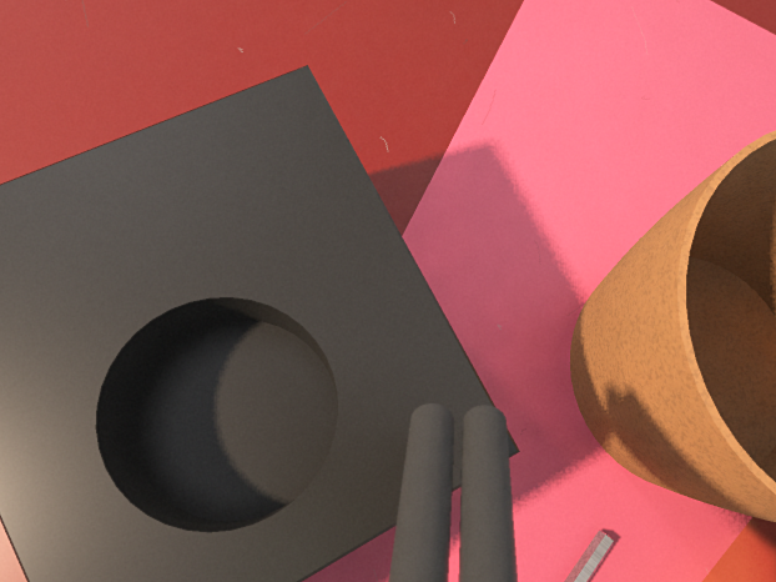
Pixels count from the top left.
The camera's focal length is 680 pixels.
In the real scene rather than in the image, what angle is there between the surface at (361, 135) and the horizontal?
approximately 0 degrees
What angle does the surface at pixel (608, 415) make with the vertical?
approximately 6 degrees
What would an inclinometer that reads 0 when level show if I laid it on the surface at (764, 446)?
approximately 1 degree
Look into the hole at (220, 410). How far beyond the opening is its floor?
approximately 2 cm
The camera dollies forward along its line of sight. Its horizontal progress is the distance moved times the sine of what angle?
approximately 14 degrees
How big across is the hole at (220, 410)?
approximately 4 cm
